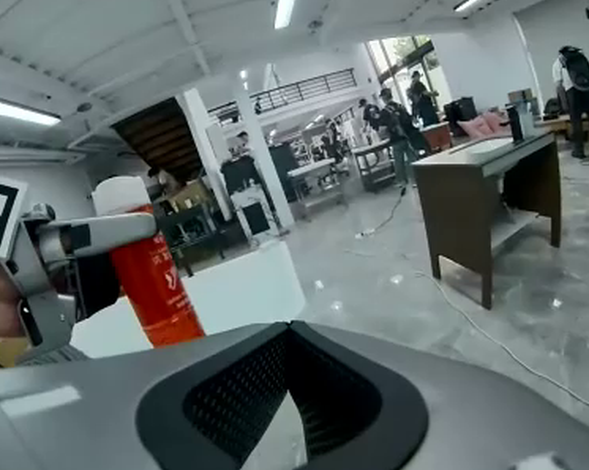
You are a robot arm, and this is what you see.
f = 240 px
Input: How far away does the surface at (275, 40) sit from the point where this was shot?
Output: 9.7 feet
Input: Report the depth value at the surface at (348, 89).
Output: 17.3 feet
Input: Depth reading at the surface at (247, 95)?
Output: 10.5 feet
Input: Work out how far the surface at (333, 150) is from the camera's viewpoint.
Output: 14.3 feet
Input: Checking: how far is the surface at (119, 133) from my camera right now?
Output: 11.3 feet
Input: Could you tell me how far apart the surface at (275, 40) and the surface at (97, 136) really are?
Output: 11.8 feet
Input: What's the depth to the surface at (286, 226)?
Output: 12.2 feet
